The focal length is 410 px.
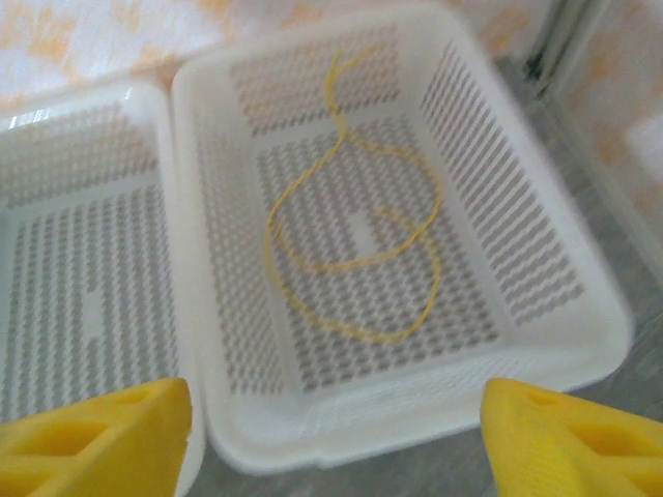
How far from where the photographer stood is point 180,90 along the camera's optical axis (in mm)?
354

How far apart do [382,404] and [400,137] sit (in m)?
0.28

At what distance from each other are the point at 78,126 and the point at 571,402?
44.1 centimetres

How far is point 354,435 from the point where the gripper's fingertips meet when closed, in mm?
157

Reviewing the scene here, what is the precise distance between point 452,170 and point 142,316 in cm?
32.6

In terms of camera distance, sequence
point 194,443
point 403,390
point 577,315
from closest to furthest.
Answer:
point 194,443
point 577,315
point 403,390

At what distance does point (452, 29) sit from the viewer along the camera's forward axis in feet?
1.17

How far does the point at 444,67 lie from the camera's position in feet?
1.24

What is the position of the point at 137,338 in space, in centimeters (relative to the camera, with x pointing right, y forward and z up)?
(-18.2, 36.9, -8.5)

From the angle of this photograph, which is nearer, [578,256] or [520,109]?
[578,256]

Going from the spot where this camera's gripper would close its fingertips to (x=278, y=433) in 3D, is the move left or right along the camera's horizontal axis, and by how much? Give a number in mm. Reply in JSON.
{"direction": "left", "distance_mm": 37}

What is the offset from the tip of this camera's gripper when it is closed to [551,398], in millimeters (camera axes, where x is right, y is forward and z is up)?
(42, -14, 5)

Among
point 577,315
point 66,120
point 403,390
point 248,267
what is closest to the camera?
point 577,315

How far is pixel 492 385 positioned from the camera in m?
0.09

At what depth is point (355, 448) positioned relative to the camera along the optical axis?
0.23 meters

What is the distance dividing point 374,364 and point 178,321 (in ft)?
0.53

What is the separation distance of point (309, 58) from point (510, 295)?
0.28 m

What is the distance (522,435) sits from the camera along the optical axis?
0.247 feet

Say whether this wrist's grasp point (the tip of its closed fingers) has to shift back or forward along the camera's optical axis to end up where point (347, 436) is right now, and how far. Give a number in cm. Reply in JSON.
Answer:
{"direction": "forward", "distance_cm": 13.9}

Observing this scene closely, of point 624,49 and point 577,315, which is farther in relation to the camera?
point 624,49

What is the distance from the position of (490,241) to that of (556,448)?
1.002 feet

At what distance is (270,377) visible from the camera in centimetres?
31.7

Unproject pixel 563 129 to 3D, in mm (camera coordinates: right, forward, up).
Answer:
(248, 437, 126)

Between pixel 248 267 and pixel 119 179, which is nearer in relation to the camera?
pixel 248 267

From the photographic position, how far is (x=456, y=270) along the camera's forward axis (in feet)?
1.20

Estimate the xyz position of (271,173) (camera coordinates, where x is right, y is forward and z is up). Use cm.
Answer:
(-6.7, 42.8, 7.6)

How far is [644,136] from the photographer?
1.313ft
